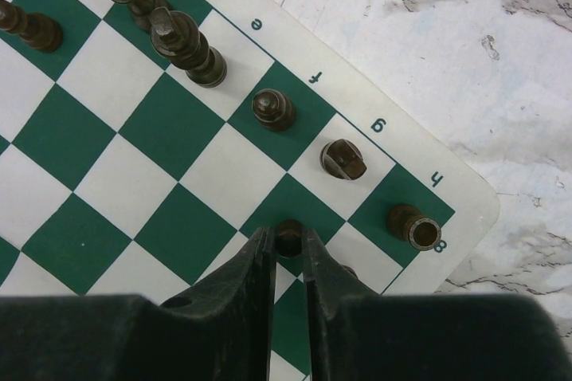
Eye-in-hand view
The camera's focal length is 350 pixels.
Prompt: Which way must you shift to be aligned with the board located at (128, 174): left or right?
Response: The answer is left.

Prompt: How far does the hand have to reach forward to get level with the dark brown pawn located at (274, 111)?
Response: That'd be 2.1 cm.

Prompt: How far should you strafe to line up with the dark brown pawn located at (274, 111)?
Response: 0.4 cm left, approximately.

